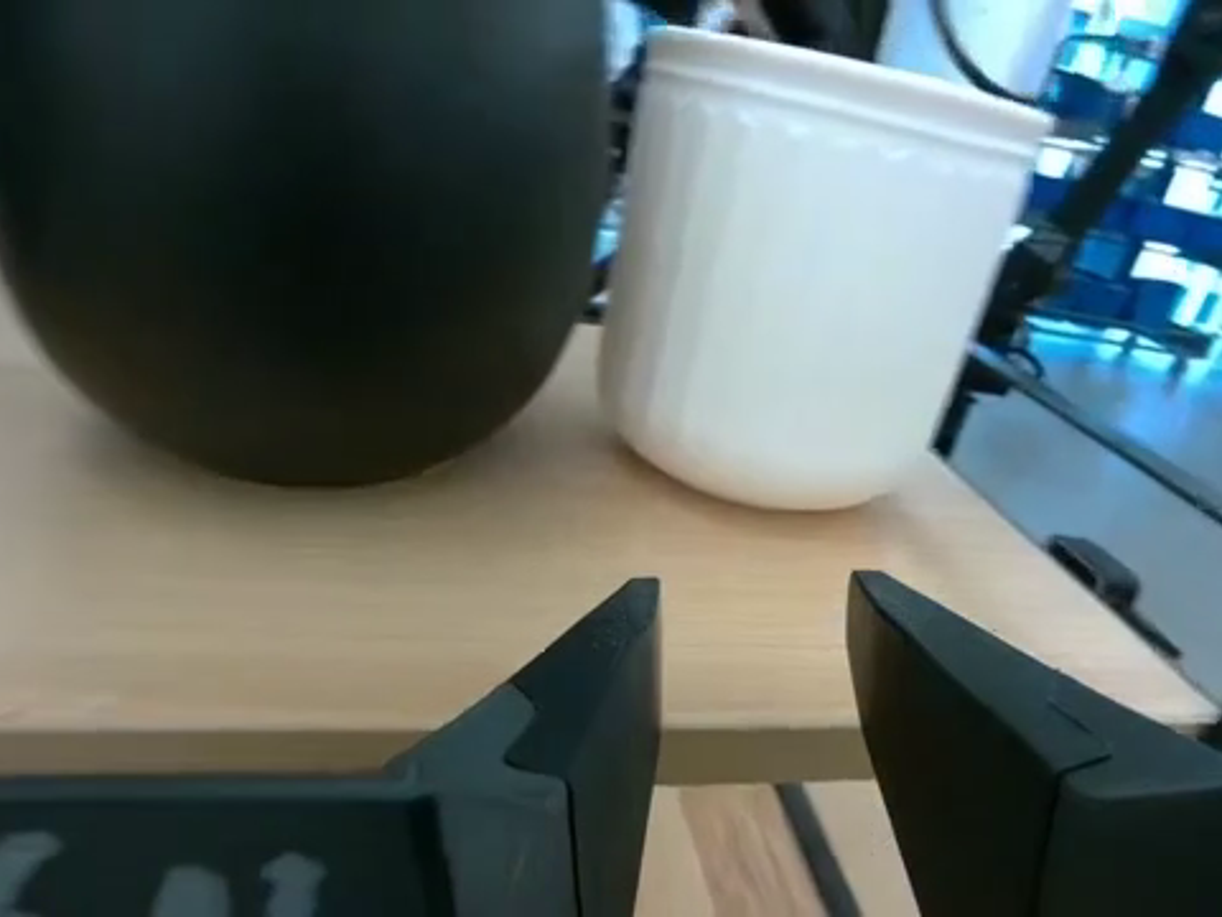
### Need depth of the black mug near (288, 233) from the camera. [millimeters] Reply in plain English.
I'd say 121 mm.

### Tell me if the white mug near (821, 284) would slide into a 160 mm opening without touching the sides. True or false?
true

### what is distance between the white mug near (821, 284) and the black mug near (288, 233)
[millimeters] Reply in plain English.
Straight line: 95 mm.

